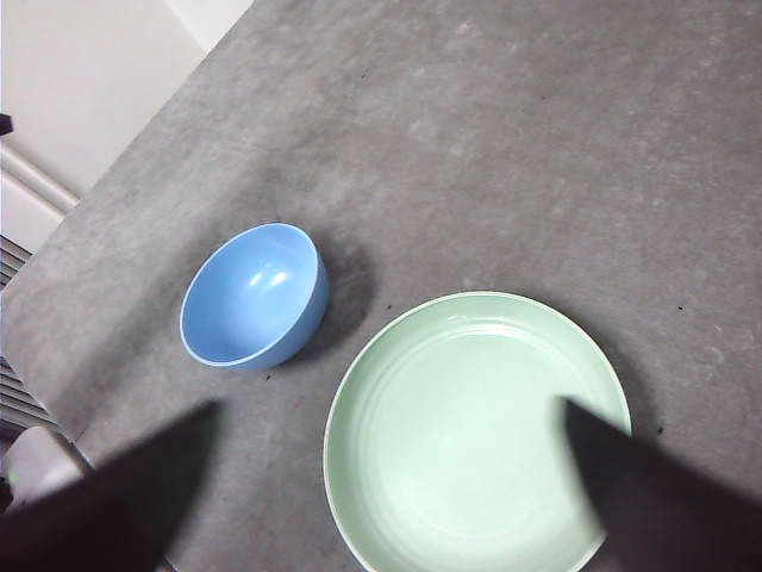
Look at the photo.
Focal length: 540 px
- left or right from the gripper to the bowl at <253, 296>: left
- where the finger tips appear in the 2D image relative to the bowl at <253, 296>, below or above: below
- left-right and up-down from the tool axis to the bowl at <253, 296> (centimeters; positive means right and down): -12.9, 12.0
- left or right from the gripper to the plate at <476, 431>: right
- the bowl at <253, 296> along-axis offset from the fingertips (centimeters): 36.0
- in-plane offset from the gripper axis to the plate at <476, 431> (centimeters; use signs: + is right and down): 5.6, 14.7
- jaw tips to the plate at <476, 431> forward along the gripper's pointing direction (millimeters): 192
